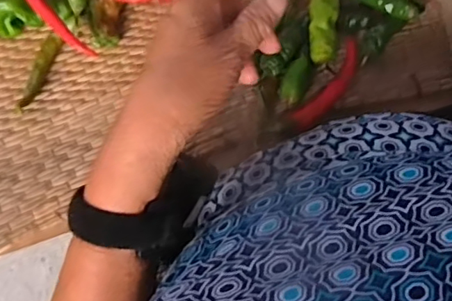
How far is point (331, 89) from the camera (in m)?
0.400
